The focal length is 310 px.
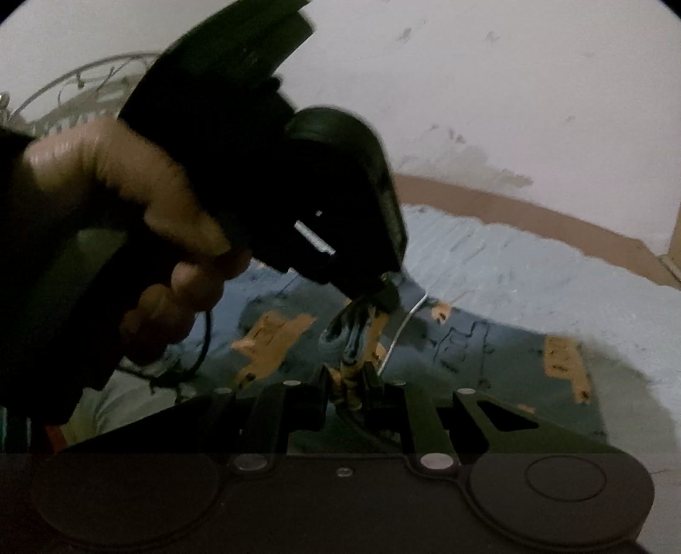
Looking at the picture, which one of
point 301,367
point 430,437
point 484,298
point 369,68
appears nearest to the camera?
point 430,437

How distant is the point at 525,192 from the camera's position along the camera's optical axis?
115.6 centimetres

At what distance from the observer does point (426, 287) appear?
368 mm

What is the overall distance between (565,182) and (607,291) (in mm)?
967

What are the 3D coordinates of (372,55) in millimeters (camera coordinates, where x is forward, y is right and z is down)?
(1231, 127, -1136)

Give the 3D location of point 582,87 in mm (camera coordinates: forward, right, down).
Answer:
(811, 958, -824)

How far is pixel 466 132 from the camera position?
1191 millimetres

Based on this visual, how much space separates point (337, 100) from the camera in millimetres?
1438

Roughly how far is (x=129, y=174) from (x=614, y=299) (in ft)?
1.75

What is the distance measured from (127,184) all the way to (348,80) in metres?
1.62

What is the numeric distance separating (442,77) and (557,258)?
1123 millimetres

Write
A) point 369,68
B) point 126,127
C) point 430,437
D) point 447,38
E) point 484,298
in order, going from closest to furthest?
1. point 430,437
2. point 126,127
3. point 484,298
4. point 447,38
5. point 369,68

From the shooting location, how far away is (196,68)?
0.285ft

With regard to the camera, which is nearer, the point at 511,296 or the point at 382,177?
the point at 382,177

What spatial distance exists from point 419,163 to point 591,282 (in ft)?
3.76

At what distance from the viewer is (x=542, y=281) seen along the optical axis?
378 millimetres

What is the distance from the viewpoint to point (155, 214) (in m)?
0.10

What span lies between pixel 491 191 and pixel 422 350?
123.9 cm

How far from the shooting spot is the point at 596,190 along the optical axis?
964 millimetres

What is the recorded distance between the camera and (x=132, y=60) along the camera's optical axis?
0.94 m

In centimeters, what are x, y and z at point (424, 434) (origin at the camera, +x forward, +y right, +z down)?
(6.7, 1.8, 3.3)

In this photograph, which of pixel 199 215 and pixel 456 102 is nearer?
pixel 199 215

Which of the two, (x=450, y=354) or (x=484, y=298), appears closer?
(x=450, y=354)
